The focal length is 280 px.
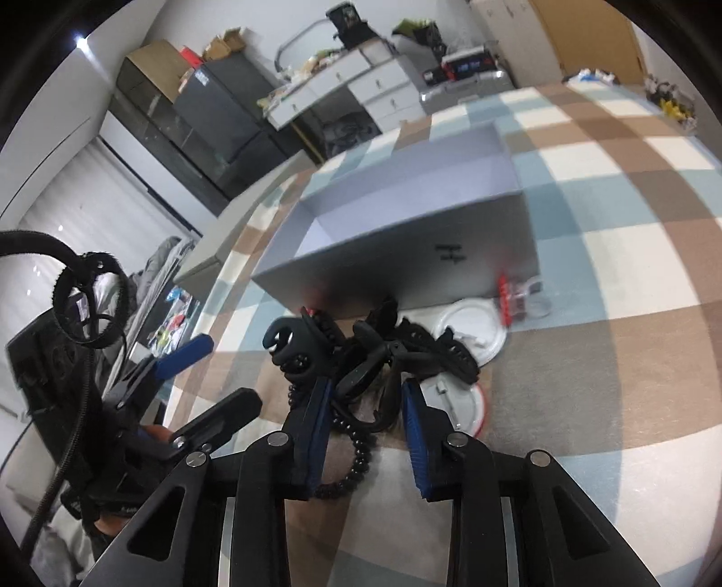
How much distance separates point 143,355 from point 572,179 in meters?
1.155

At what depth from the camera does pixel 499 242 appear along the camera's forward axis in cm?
11.5

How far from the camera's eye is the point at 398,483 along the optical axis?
113 mm

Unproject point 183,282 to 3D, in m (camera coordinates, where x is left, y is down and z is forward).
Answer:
(0.509, -0.086, 0.639)

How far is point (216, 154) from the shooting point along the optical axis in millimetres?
1799

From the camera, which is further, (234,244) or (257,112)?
(257,112)

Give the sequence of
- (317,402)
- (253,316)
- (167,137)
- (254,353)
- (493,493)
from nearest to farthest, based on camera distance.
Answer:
(493,493) < (317,402) < (254,353) < (253,316) < (167,137)

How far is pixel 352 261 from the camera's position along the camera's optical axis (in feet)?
0.486

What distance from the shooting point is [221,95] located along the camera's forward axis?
4.080 ft

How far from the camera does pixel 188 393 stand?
0.957 feet

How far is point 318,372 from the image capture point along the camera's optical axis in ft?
0.519

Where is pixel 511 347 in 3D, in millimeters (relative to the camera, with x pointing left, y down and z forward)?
(-69, 16, 122)

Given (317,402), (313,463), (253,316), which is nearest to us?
(313,463)

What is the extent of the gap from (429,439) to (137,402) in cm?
18.8

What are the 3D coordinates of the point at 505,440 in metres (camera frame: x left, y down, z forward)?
(-0.058, 0.054, 0.099)

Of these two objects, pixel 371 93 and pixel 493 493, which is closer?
pixel 493 493

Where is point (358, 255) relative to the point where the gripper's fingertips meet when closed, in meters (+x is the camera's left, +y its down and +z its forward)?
(0.006, -0.067, 0.014)

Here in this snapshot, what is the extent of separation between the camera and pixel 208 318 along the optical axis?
14.65 inches

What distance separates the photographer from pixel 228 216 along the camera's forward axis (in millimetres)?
613

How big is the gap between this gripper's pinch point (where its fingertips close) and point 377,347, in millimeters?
21

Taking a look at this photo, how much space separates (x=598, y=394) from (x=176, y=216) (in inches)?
135.99

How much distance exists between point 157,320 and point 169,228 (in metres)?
2.019

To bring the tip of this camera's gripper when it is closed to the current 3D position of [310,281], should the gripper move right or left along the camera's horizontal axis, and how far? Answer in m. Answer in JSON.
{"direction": "left", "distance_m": 0.038}

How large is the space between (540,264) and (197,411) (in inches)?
13.47

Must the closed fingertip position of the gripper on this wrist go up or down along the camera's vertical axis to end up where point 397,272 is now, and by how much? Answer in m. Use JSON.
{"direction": "up", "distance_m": 0.059}

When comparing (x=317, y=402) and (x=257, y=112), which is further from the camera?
(x=257, y=112)
